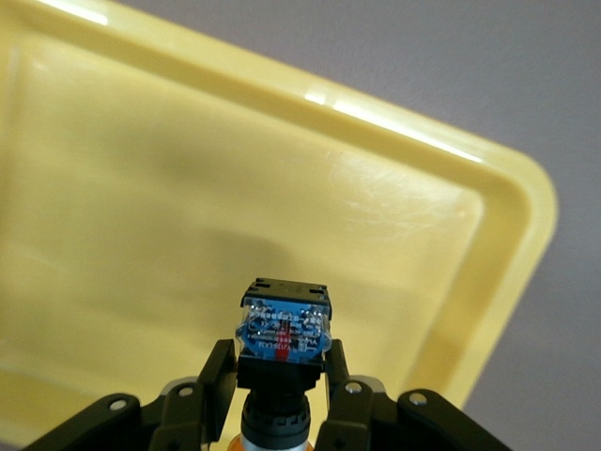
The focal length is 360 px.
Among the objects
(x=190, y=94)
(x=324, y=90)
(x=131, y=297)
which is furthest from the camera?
(x=131, y=297)

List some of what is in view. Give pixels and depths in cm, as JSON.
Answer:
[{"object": "black-bodied button", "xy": [282, 344], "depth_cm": 13.2}, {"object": "yellow tray", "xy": [413, 151], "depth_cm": 19.3}]

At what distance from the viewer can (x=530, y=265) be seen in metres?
0.19

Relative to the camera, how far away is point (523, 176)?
7.16 inches

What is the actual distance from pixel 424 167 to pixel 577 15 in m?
0.11

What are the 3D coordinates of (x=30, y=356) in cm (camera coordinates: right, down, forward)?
(-18.2, 8.7, 24.1)

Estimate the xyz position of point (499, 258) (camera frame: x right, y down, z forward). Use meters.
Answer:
(0.107, 0.017, 0.197)

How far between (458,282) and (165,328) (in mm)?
185

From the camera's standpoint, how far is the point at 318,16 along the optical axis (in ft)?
0.63

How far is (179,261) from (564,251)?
23.2 cm

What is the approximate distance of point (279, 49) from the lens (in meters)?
0.20

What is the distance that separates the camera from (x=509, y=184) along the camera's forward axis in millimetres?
187

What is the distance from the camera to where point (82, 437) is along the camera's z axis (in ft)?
0.31

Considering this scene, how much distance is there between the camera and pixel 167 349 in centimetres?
23.7

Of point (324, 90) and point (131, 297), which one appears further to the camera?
point (131, 297)

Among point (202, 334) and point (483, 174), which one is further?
point (202, 334)

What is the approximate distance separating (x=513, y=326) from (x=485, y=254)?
0.06m

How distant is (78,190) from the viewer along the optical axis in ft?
0.71
